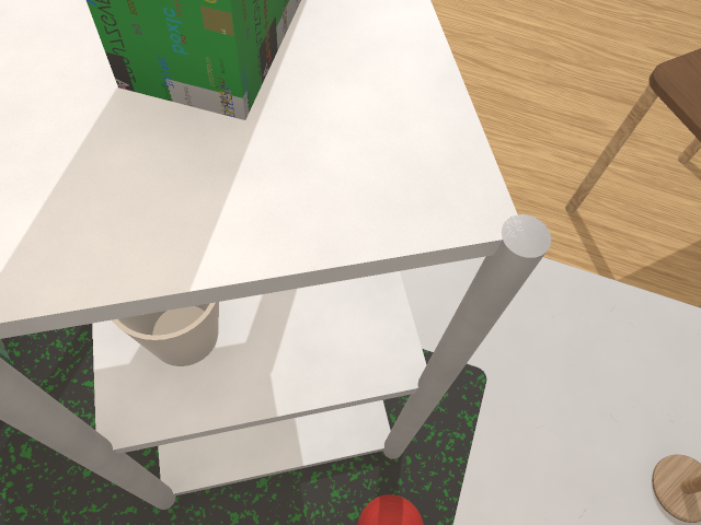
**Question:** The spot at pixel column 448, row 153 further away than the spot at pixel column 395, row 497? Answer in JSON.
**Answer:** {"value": false}

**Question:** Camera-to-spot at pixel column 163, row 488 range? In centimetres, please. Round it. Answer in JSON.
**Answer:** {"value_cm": 56}

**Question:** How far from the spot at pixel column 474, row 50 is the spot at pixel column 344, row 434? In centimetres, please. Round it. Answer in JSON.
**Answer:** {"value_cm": 146}

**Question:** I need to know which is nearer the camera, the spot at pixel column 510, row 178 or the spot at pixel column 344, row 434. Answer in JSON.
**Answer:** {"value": "spot at pixel column 344, row 434"}

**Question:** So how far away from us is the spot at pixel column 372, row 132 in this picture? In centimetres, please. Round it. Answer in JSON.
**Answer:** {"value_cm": 28}

